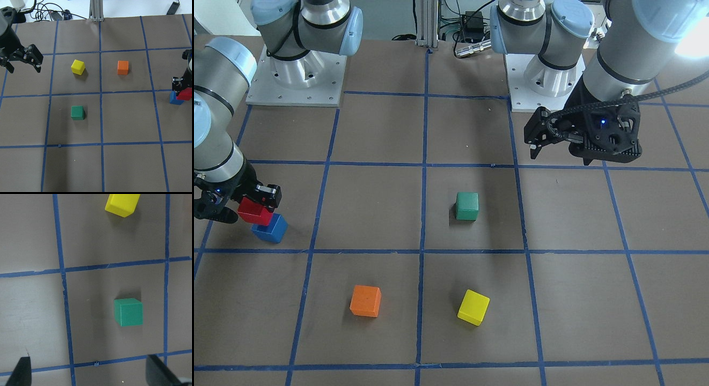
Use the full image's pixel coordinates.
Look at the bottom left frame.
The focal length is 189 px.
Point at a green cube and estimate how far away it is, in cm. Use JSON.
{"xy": [128, 311], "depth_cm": 39.9}
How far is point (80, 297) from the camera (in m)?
0.437
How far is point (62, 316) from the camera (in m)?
0.443
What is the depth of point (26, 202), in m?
0.390
